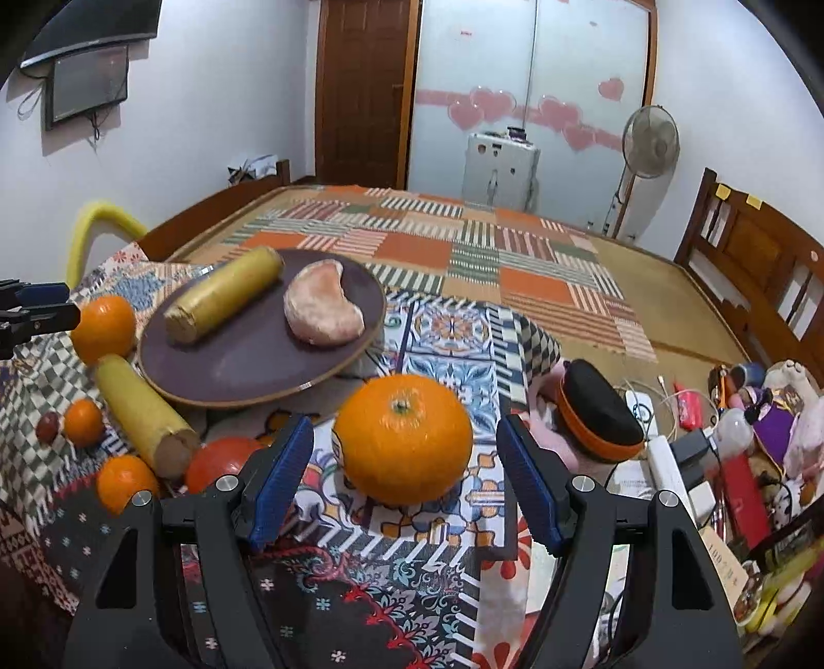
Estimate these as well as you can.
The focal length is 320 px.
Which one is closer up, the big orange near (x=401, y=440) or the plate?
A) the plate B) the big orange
B
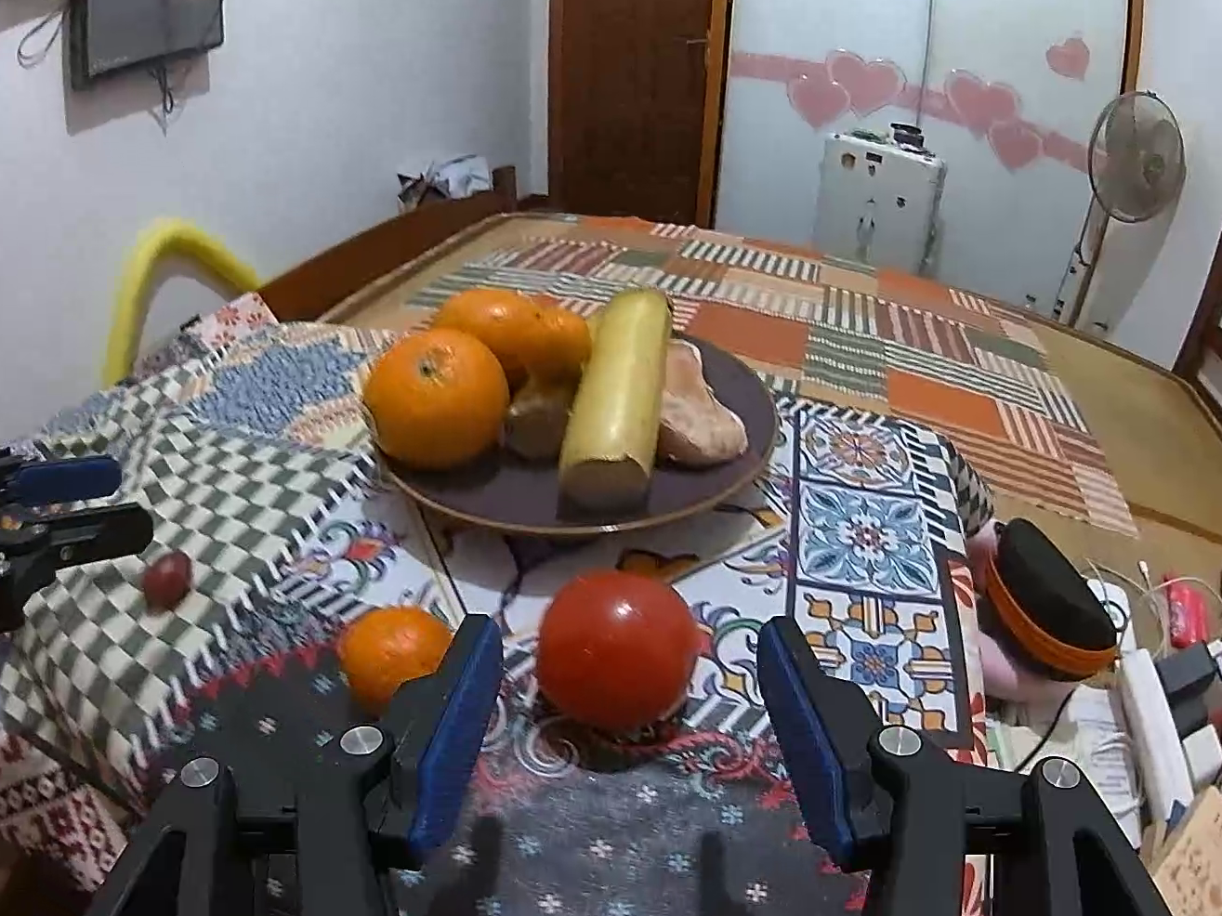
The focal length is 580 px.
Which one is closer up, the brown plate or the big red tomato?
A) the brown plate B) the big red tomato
B
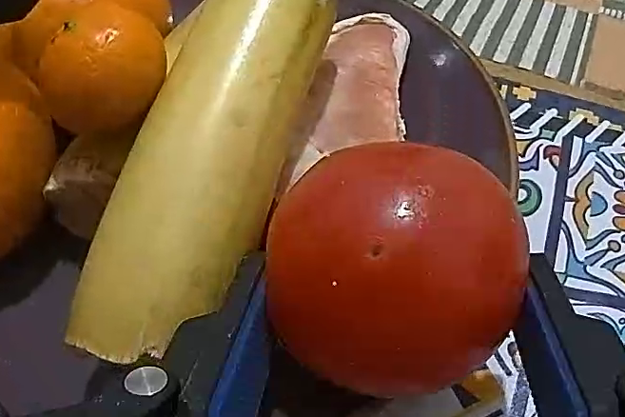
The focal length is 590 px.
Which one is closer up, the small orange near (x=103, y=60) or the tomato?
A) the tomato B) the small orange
A
